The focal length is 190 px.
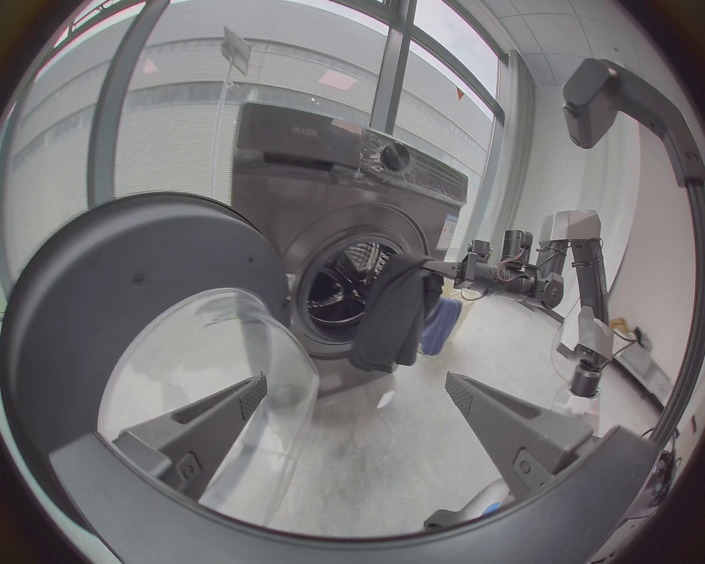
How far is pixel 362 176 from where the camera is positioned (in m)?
0.331

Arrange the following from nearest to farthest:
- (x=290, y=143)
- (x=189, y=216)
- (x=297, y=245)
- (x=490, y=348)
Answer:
(x=189, y=216) < (x=290, y=143) < (x=297, y=245) < (x=490, y=348)

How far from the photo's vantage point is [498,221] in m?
1.654

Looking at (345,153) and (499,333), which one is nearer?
(345,153)

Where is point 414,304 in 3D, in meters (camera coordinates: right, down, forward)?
(0.122, 0.044, 0.359)

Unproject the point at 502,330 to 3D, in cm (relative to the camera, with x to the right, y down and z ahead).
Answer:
(125.0, 40.6, 129.8)

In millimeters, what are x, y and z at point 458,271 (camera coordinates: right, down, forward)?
(188, -18, 311)

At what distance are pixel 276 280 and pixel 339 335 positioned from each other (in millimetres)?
310

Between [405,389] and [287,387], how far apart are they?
0.672 meters

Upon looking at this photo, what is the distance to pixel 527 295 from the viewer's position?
276 millimetres

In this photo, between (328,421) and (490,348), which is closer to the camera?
(328,421)

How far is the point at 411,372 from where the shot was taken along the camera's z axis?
0.843m

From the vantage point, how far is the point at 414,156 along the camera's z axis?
361 millimetres

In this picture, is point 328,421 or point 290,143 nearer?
point 290,143

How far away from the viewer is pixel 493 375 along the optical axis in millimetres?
857

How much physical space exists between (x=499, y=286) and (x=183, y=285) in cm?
42.5

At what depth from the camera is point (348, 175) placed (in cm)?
32.0

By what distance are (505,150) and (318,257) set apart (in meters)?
2.310

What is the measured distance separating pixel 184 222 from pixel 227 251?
5.8cm

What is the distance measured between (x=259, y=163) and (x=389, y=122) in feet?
3.248

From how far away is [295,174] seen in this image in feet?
0.938

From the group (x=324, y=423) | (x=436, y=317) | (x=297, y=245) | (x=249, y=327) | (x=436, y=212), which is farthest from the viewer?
(x=436, y=317)

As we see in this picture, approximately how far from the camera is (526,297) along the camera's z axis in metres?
0.278
